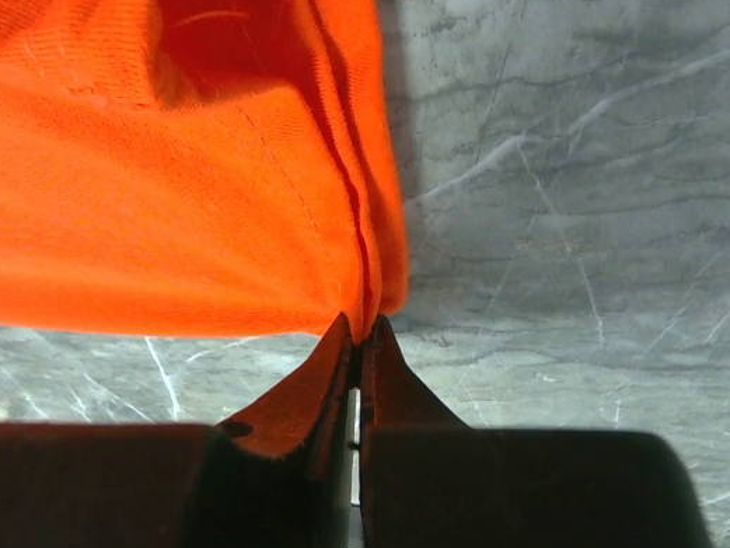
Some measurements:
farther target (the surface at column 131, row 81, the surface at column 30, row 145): The surface at column 30, row 145.
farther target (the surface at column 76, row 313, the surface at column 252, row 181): The surface at column 76, row 313.
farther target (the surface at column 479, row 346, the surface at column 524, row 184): The surface at column 479, row 346.
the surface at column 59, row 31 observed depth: 8.1cm.
